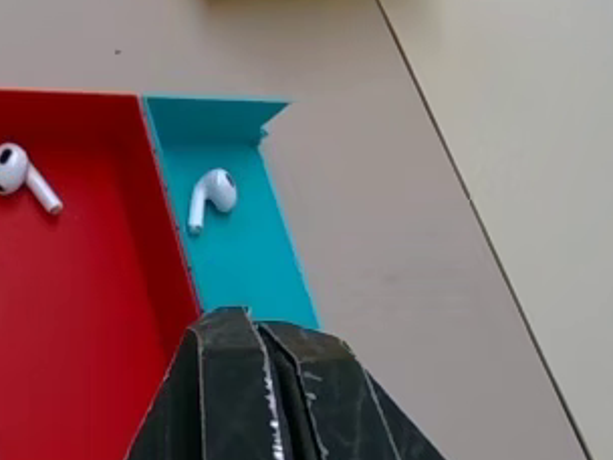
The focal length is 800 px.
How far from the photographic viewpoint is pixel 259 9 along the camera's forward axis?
1.342ft

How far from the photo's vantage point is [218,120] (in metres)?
0.33

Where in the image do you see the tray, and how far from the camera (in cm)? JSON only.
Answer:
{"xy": [71, 398], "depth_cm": 25.8}

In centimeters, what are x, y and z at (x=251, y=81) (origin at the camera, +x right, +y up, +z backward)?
(-2.7, 6.9, -38.1)

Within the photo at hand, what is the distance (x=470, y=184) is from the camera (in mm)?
442

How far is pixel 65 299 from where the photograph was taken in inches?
10.79

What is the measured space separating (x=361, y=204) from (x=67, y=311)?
6.43 inches

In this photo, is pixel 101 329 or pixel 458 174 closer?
pixel 101 329

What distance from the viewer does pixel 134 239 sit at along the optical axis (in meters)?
0.30

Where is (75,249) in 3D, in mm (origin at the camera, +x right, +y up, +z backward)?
(-85, -7, -285)

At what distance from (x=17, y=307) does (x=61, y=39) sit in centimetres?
12.7

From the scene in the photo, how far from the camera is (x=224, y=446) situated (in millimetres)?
64

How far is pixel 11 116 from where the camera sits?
0.899 feet

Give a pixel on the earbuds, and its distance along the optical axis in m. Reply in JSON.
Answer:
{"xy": [23, 176], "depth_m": 0.278}

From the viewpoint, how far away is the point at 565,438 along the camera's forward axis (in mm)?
390

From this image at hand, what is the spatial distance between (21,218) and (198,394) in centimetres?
22.7

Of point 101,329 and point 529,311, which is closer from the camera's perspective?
point 101,329

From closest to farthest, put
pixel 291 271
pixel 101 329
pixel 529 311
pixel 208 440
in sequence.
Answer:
pixel 208 440, pixel 101 329, pixel 291 271, pixel 529 311

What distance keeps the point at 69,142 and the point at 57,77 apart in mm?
38
